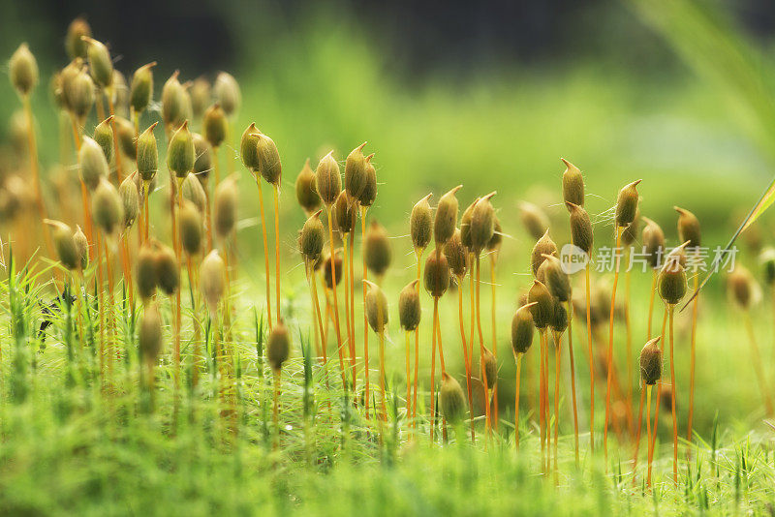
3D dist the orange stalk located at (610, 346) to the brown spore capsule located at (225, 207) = 4.3 cm
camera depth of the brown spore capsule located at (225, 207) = 10.8 cm
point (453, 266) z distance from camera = 12.0 cm
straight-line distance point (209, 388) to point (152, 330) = 1.6 cm
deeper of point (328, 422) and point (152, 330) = Point (328, 422)
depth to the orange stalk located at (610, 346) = 12.0 cm
